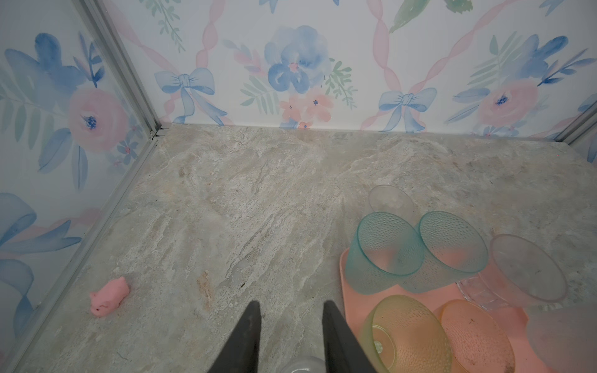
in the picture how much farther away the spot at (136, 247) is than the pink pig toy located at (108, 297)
6.9 centimeters.
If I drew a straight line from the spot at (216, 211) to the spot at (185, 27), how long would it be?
37.1 centimeters.
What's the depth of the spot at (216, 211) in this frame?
41.0 centimeters.
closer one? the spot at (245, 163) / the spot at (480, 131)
The spot at (245, 163).
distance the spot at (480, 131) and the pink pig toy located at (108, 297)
92.7 centimeters.
